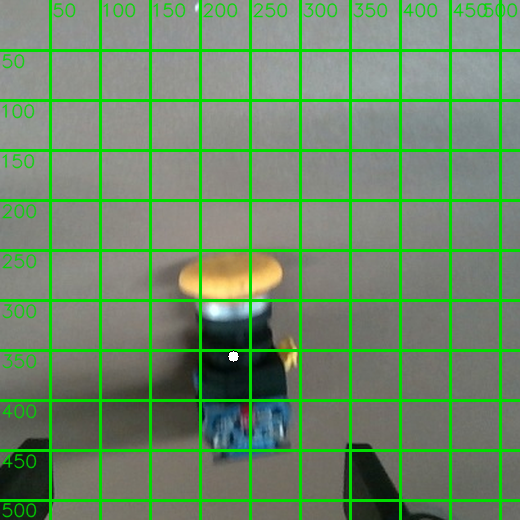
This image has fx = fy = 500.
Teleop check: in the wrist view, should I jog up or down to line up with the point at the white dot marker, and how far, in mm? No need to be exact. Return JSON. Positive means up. {"up_mm": 33}
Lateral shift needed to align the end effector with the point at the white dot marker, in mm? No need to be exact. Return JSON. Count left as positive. {"left_mm": -11}
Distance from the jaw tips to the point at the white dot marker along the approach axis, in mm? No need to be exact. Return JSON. {"answer_mm": 24}
